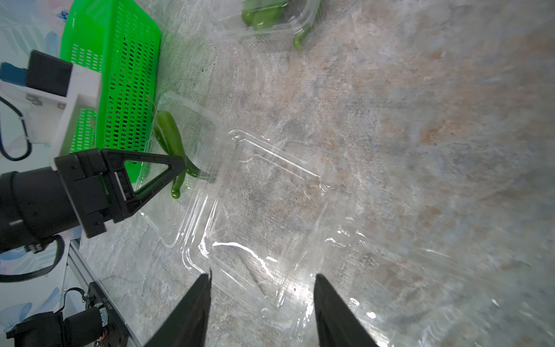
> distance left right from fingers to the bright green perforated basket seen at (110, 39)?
24.2 cm left.
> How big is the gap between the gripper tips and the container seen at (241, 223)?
16.8 cm.
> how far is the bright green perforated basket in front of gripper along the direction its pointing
29.2 cm.
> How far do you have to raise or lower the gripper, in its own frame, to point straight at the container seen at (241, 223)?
8.4 cm down.
